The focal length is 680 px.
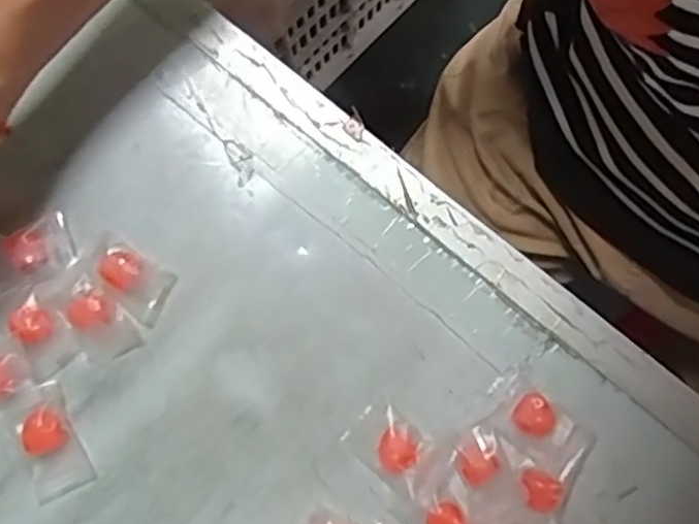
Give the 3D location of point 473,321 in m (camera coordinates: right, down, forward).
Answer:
(0.070, 0.032, 0.387)

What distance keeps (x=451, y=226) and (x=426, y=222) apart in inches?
0.56

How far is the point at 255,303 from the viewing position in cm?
38.8

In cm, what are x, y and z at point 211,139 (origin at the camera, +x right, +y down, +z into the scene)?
(-8.1, -7.3, 39.6)

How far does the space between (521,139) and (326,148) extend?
0.507 feet

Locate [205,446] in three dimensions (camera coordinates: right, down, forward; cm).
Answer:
(-7.7, 9.8, 37.8)

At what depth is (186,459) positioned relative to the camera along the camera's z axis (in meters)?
0.377

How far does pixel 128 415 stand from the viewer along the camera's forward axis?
0.380 meters

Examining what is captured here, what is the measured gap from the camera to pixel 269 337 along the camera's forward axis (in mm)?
386

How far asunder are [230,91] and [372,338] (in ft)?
0.552

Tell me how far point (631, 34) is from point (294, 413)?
0.829 feet

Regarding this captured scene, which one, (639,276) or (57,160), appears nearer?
(57,160)

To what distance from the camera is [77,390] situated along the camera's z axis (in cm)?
38.2

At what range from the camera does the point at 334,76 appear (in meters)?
1.134

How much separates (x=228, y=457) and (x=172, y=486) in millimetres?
33

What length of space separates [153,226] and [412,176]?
0.152 metres

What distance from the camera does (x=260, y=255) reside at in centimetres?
39.0

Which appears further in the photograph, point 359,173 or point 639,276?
point 639,276

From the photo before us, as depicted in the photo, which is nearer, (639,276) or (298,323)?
(298,323)

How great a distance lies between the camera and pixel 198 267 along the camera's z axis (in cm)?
38.9

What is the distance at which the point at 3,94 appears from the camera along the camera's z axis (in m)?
0.325
